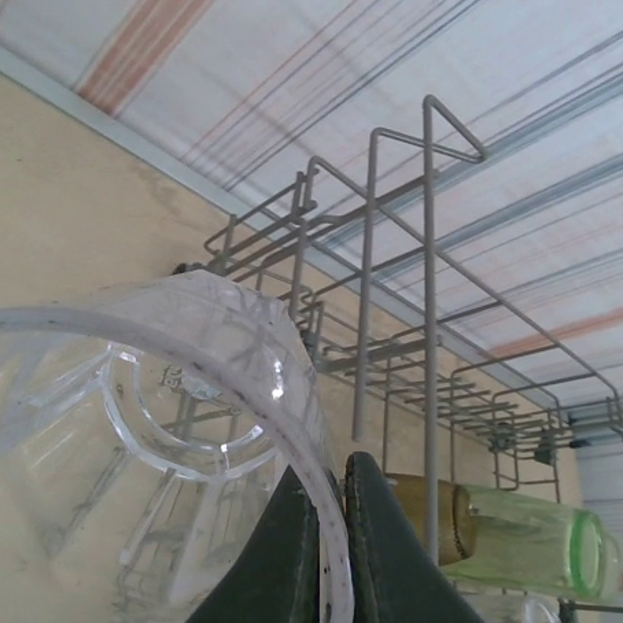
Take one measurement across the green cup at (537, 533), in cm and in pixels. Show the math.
Actual span ≈ 6.7 cm
Edges: (528, 589), (543, 501)
Apparent span = sqrt((543 - 528)^2 + (589 - 501)^2) = 89 px
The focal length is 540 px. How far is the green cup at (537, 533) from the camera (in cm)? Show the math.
Depth = focal length * actual span / apparent span = 540 * 6.7 / 89 = 40.7 cm
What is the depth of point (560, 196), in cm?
50.4
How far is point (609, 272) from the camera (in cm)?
60.2
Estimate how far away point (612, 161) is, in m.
0.46
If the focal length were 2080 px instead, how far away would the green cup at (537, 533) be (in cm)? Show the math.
Depth = focal length * actual span / apparent span = 2080 * 6.7 / 89 = 156.6 cm
